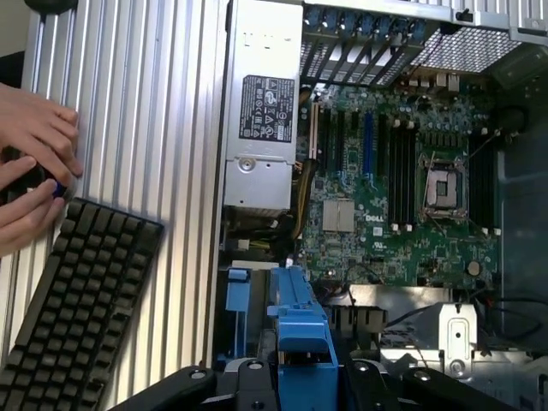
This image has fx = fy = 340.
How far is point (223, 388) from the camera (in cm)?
9.5
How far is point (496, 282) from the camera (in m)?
0.487
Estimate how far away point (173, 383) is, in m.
0.089
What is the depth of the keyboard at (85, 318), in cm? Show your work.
Actual span ≈ 12.0 cm
Opposite edges: (31, 298), (123, 332)
Span in pixels = √((123 - 31)² + (332 - 298)²) = 98 px
Depth = focal length × actual span / span in pixels = 340 × 12.0 / 98 = 41.6 cm
